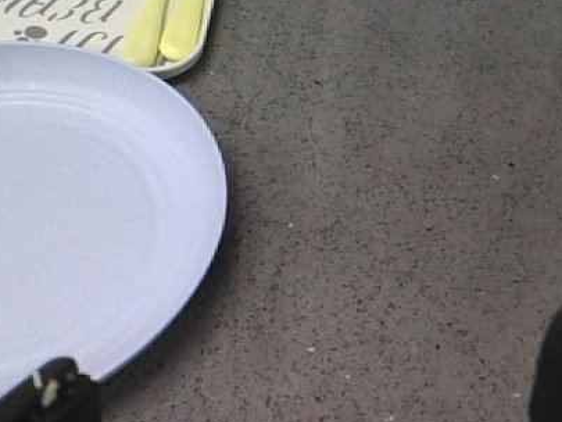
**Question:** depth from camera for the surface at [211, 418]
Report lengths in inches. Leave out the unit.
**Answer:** 11.2

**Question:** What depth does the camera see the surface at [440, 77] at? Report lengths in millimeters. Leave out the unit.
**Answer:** 431

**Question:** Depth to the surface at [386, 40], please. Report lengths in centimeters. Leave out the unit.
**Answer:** 45.2

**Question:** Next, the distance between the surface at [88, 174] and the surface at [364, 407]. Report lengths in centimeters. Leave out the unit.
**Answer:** 18.5

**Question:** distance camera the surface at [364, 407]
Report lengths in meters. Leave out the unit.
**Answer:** 0.289

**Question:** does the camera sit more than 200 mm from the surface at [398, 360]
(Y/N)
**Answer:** Y

